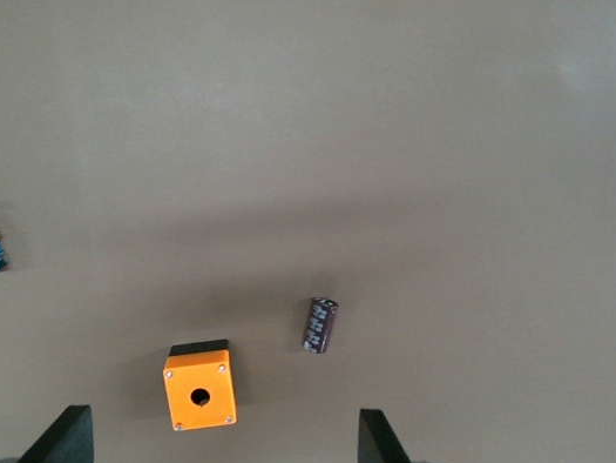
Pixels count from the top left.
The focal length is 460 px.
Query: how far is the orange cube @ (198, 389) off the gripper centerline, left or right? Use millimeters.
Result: About 56mm to the left.
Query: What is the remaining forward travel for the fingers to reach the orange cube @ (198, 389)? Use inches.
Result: Still 13.5in.
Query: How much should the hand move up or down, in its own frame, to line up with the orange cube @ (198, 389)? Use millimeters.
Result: The gripper should go 136mm down.
